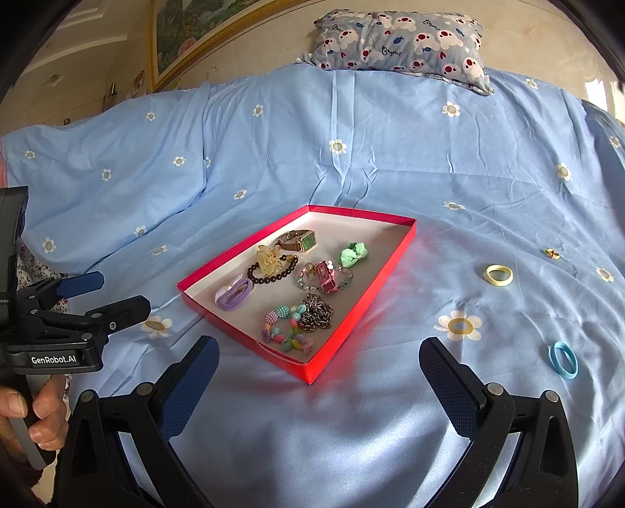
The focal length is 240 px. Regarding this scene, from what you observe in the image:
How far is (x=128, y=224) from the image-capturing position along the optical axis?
0.56 m

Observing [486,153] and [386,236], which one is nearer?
[386,236]

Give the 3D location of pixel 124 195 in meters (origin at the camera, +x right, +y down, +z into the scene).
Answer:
(-0.642, -0.242, 0.580)

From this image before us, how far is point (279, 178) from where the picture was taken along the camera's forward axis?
0.63m

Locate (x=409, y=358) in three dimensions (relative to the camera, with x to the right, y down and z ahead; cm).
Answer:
(7.1, 7.0, 16.7)

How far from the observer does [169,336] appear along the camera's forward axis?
22.6cm

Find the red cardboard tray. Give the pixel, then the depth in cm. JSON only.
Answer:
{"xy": [363, 305], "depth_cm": 21.6}

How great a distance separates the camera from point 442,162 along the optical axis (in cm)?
46.4

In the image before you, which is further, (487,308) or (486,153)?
(486,153)

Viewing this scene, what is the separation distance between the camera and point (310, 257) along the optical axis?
1.096 ft

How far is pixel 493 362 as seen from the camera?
143 millimetres

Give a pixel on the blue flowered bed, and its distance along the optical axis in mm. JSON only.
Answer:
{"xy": [352, 164], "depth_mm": 552}

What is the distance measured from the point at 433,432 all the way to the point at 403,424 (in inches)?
0.80

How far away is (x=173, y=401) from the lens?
6.1cm

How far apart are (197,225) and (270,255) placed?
0.37 m

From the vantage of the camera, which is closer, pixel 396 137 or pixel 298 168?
pixel 396 137

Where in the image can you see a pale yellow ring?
(498, 274)

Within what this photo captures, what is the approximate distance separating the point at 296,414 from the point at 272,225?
0.998ft

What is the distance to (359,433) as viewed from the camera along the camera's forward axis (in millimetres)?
116

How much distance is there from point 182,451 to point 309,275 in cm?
23.1
